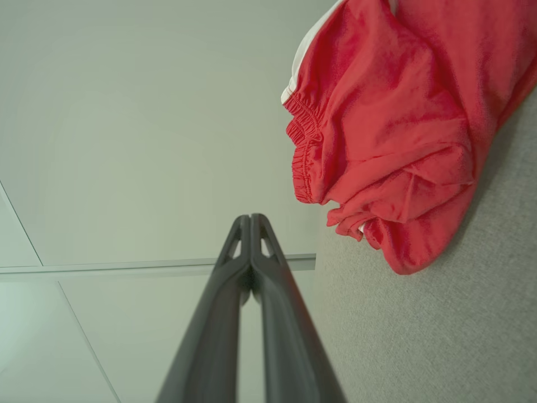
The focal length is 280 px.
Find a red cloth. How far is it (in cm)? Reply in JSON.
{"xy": [417, 79], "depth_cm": 12.6}
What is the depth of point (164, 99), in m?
0.445
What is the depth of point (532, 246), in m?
0.106
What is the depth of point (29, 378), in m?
0.866
